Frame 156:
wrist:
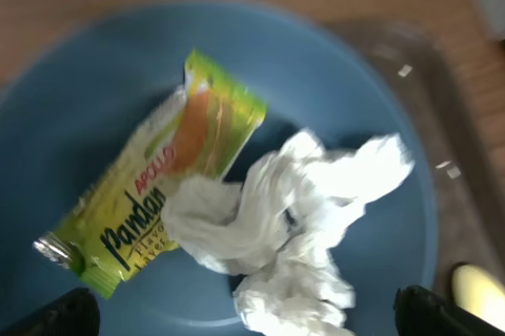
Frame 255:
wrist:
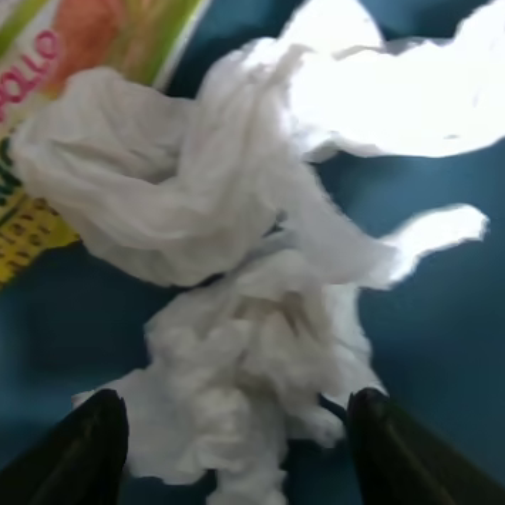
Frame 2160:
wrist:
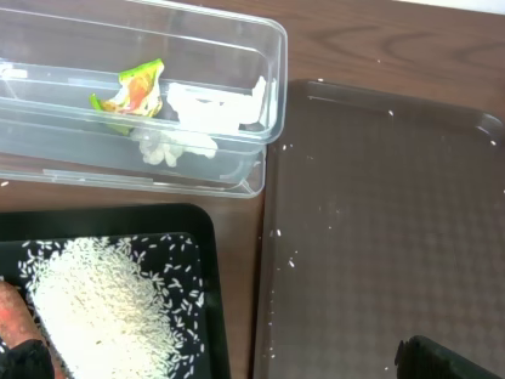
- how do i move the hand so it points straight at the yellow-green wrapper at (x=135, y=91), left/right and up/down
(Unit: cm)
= 9.1 left / 1.0 up
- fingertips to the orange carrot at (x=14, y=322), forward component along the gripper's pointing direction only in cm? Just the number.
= 16.1
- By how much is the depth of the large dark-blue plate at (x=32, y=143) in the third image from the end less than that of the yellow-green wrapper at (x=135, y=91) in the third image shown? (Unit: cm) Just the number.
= 25.8
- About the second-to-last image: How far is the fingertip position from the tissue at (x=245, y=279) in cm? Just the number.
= 2.9
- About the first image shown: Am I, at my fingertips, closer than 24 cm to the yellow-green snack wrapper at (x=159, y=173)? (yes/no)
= yes
